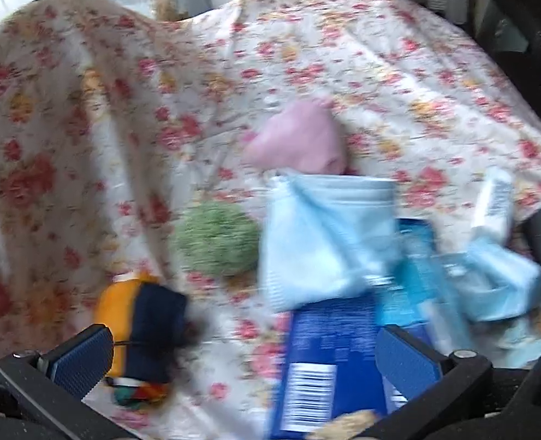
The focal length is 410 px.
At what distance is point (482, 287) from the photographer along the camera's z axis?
237 mm

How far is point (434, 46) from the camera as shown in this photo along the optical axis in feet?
1.651

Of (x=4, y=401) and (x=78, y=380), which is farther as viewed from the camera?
(x=78, y=380)

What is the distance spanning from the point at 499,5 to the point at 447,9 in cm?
18.5

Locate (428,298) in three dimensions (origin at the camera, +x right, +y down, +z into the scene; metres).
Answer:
(0.088, 0.043, 0.212)

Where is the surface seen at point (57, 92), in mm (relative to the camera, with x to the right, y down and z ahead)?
(-177, -109, 297)

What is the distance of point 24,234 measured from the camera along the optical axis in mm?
246

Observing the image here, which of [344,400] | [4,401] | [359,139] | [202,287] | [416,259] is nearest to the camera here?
[4,401]

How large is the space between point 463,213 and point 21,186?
35.5 cm

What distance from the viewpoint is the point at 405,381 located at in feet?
0.352

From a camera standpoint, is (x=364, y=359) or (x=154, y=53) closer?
(x=364, y=359)

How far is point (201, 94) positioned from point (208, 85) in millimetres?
31

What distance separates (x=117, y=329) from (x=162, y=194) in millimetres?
146

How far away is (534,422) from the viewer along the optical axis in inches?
2.30

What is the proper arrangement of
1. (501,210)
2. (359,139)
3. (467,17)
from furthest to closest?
(467,17), (359,139), (501,210)

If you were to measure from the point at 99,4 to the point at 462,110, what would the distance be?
42.7 centimetres

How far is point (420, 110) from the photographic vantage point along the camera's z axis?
16.83 inches

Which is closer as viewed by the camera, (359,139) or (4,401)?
(4,401)

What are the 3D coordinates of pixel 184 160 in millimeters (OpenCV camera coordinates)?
(-81, -57, 376)

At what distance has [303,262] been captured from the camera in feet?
0.716

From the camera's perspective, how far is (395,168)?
0.372 m

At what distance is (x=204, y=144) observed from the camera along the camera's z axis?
0.393 meters

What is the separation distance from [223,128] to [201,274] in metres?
0.169
